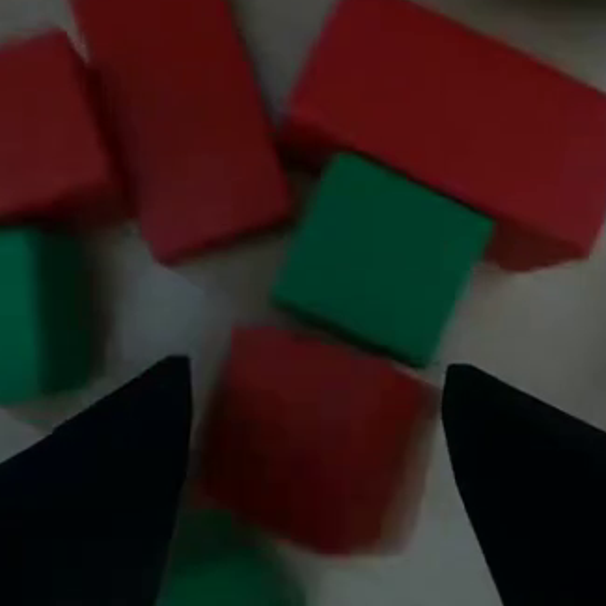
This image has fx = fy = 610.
[request] Needed: the hand-frame displacement taking the fingertips to the small red block at [317, 418]. (Unit: centimetres) No need to be exact.
[reply] 0 cm left, 0 cm down, 1 cm back
